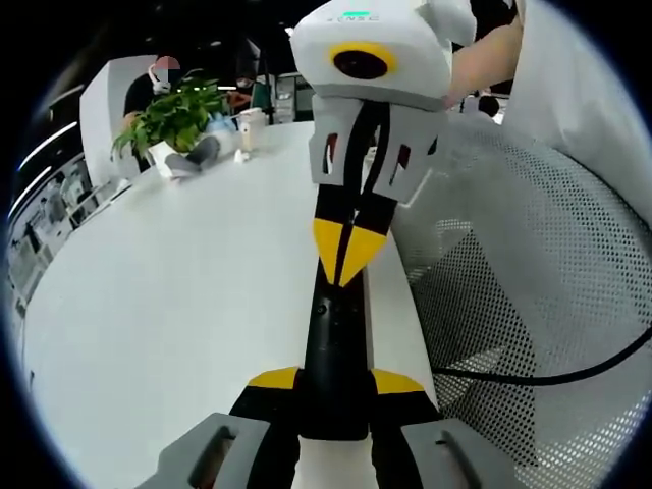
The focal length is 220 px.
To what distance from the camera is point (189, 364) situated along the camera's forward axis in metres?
0.12

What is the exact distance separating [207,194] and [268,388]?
377 mm

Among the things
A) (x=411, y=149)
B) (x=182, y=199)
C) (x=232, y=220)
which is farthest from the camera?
(x=182, y=199)

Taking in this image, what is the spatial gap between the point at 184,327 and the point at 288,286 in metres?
0.10

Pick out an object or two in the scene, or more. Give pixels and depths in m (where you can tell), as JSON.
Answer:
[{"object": "black remote", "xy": [334, 357], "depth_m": 0.108}, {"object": "mesh chair", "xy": [530, 306]}]

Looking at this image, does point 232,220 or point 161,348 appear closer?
point 161,348

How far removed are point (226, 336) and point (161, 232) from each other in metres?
0.24

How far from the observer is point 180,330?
0.14 m

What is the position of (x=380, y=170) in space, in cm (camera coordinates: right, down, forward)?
(2.4, -5.1, 10.9)

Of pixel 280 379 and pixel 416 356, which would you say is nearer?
pixel 280 379

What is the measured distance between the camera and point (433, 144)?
9.7cm

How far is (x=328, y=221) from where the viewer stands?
125mm

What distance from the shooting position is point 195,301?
0.521ft

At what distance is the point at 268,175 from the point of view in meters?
0.38

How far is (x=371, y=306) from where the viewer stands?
161 mm

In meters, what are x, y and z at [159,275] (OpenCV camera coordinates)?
(-0.199, 0.013, 0.180)

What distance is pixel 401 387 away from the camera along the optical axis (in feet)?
0.27

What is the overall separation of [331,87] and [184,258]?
0.732 feet
